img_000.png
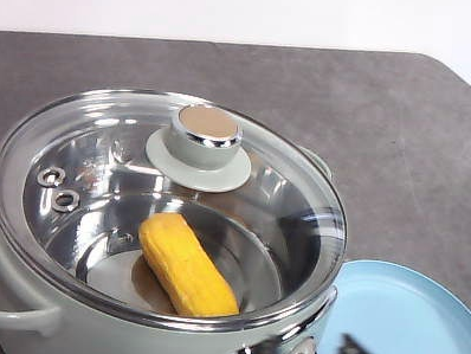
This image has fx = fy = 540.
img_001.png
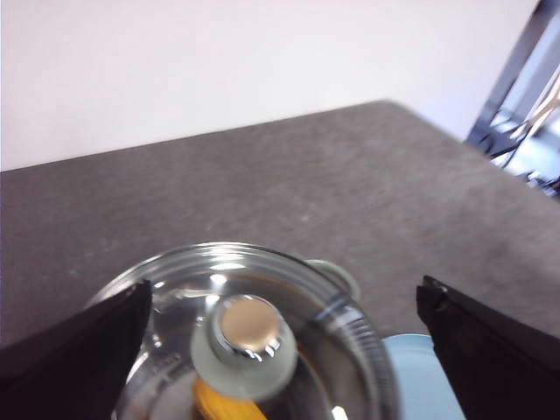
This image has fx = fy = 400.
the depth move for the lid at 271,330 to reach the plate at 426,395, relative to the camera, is closer
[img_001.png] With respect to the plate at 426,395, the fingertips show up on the left side of the frame.
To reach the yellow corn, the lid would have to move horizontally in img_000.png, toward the right.
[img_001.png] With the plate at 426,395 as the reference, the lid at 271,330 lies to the left in the picture.
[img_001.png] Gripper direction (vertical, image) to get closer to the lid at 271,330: down.
